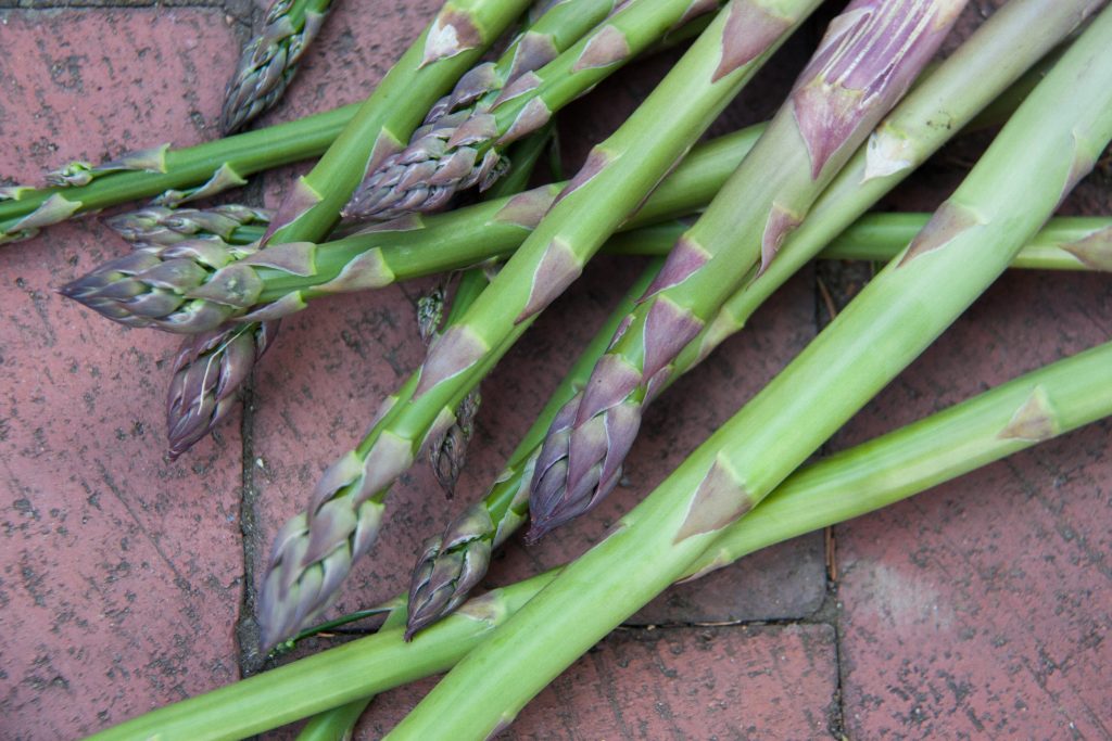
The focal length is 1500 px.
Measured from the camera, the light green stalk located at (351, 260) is 263 mm away.
